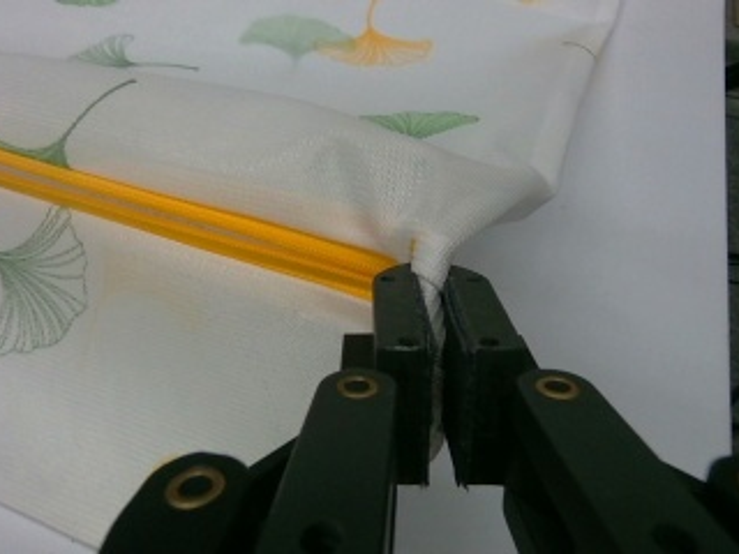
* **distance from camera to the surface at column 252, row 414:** 144mm
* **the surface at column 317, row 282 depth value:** 153mm
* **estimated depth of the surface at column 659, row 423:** 151mm
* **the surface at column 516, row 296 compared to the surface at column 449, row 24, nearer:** the surface at column 516, row 296
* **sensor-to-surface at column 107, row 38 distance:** 251mm
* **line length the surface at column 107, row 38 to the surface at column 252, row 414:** 214mm
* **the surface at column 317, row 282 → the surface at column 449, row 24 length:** 173mm
